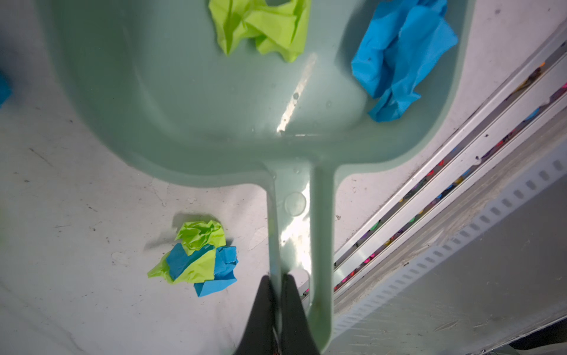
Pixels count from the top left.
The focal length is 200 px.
Question: Checking: how far is the point at <322, 265> from the point at <83, 343>? Answer in centimetres. Return JSON.
Answer: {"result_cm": 33}

Question: I'd like the distance from the camera to the point at <414, 93>. Answer in centimetres. Return JSON.
Answer: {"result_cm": 9}

Question: Is the point at <83, 343> more than 10 centimetres from where the picture was taken? Return JSON.
Answer: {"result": true}

Question: Find the depth of the point at <322, 265>. Answer in centimetres. Return JSON.
Answer: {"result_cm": 9}

Question: How far away does the point at <230, 125> sit from the point where this was shot? Answer in centimetres. Return JSON.
Answer: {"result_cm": 10}

Question: Guess how far the point at <112, 260> is from the lens. Answer in centimetres. Return JSON.
Answer: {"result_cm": 17}

Question: Estimate how far from the lens the point at <364, 112> is. Answer in centimetres. Return JSON.
Answer: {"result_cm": 11}

